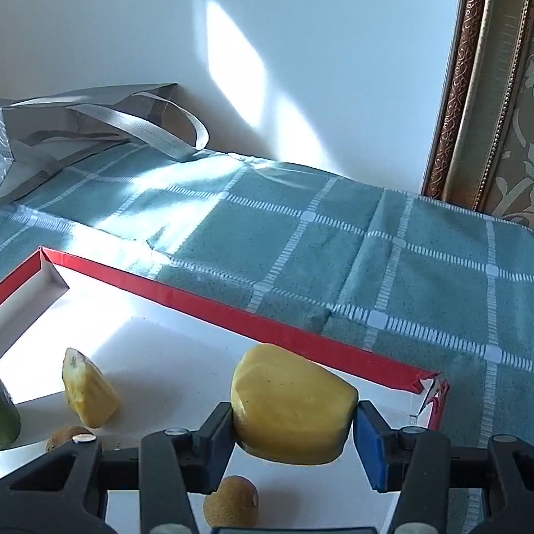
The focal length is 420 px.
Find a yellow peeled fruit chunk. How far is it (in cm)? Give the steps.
Pixel: (293, 409)
Edge pixels: (230, 389), (348, 428)
Apparent span = √((348 − 230)² + (428 − 389)²) = 124 px
True span ≈ 4.0 cm
Depth = focal length × true span ÷ apparent span = 420 × 4.0 ÷ 124 = 13.5 cm
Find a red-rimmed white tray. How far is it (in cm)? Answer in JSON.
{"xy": [169, 346], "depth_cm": 27.0}
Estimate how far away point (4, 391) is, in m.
0.201
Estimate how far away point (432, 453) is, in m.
0.083
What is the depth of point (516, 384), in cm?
26.3
